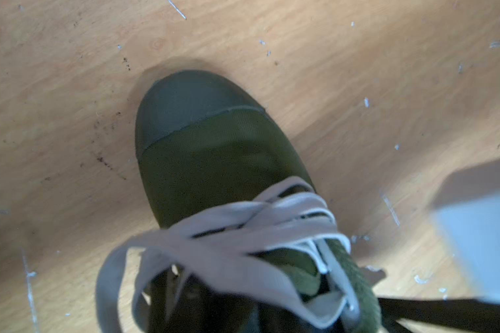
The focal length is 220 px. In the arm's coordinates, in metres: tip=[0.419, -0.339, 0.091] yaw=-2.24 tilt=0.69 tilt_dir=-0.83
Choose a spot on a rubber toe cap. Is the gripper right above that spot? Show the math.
Rubber toe cap: at (189, 105)
Where the gripper would land: (214, 232)
Offset right in the picture ~ -0.021 m
Offset up in the picture ~ 0.086 m
Picture right, in the arm's axes = (cos(yaw), sin(yaw)) = (cos(-2.24), sin(-2.24)) = (-0.620, -0.784)
Picture up, in the arm's axes = (-sin(yaw), cos(yaw)) = (0.784, -0.620)
Move = offset right * picture right + offset up * picture up = -0.021 * (-0.620, -0.784) + 0.086 * (0.784, -0.620) = (0.080, -0.037) m
Goal = tip + move = (0.419, -0.339) + (0.080, -0.037) = (0.499, -0.376) m
Distance to move = sqrt(0.080**2 + (-0.037)**2) = 0.088 m
Lined up (within 0.02 m)? 0.088 >= 0.02, so no
